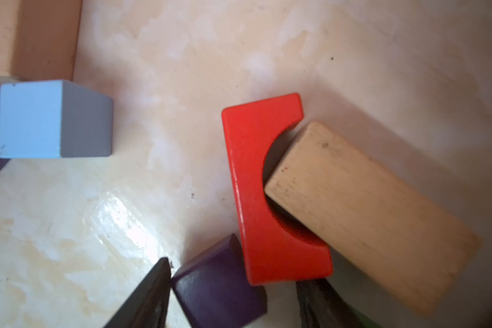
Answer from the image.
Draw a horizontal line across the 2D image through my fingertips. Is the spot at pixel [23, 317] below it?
Yes.
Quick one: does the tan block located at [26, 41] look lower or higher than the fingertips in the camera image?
In the camera image, the tan block located at [26, 41] appears higher than the fingertips.
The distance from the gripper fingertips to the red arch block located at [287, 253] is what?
3.4 centimetres, roughly.
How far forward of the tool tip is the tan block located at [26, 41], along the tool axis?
That'd be 4.2 centimetres.
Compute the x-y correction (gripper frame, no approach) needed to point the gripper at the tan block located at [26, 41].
Move the gripper 9.2 centimetres to the left and 8.3 centimetres up.
